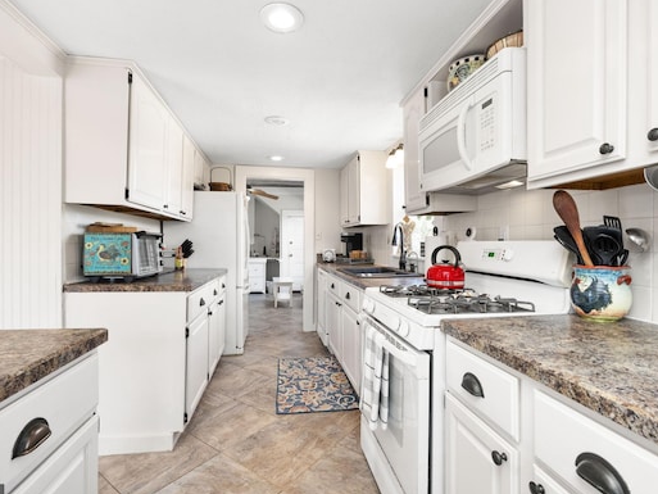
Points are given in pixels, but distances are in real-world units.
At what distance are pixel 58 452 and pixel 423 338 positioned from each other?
104 cm

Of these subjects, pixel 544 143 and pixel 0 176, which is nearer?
pixel 544 143

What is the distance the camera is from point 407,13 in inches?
58.4

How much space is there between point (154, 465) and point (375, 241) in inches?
118

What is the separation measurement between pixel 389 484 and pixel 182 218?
252 centimetres

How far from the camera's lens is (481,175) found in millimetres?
1477

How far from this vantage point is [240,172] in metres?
4.30

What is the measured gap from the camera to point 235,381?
2835 mm

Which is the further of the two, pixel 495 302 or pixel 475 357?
pixel 495 302

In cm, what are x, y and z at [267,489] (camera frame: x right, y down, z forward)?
(-29, 115, 164)

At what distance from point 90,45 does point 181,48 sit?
454 millimetres

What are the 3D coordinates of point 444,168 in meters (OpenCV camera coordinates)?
(0.60, -0.41, 1.76)

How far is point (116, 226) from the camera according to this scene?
6.56ft

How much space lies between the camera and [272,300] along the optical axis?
668cm

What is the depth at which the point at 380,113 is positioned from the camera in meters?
2.63

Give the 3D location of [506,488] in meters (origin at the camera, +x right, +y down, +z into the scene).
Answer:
(0.45, 0.61, 0.88)

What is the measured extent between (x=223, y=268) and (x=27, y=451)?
2648 mm

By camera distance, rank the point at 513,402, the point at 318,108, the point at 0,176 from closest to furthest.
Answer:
the point at 513,402, the point at 0,176, the point at 318,108

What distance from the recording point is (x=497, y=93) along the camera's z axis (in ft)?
4.32

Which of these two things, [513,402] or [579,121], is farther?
[579,121]

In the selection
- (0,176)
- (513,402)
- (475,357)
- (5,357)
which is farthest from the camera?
(0,176)

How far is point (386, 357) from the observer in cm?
148

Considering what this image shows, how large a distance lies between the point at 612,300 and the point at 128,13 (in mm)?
2209
